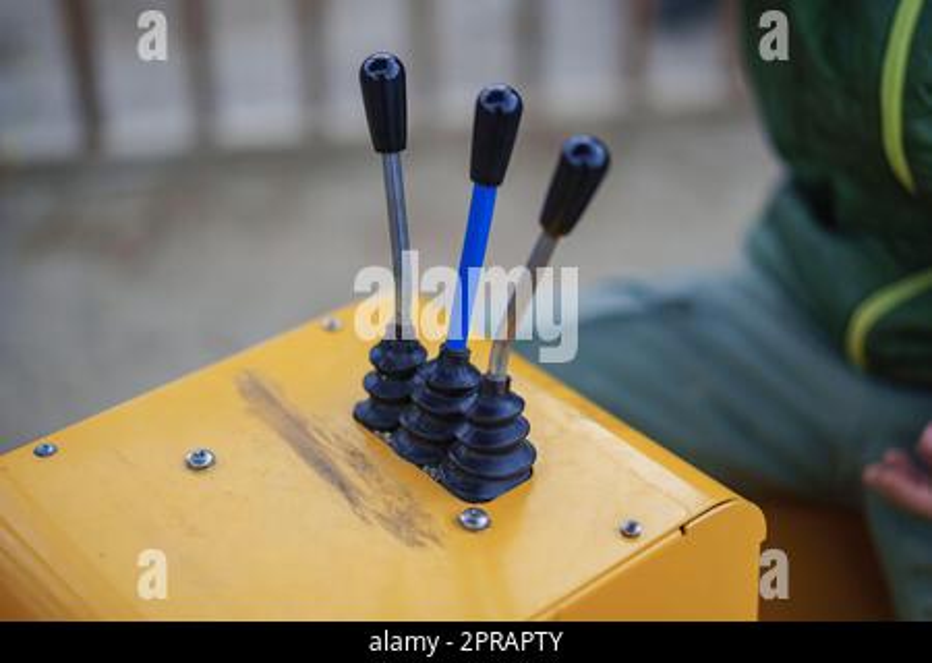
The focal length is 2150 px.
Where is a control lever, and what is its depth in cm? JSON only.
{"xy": [398, 332], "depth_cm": 153.0}
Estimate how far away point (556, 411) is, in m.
1.565
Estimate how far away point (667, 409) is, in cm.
199.4
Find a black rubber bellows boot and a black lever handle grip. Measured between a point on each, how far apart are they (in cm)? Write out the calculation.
Black rubber bellows boot: at (489, 446), depth ≈ 145.8 cm
Black lever handle grip: at (493, 133), depth ≈ 137.4 cm
Difference across the image ≈ 20.4 cm
Depth difference = 145.8 - 137.4 = 8.4 cm
Straight-line distance = √(difference across the image² + depth difference²) = √(20.4² + 8.4²) = 22.1 cm
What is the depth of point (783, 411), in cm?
196.2
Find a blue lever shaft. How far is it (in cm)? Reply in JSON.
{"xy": [471, 264], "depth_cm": 144.9}
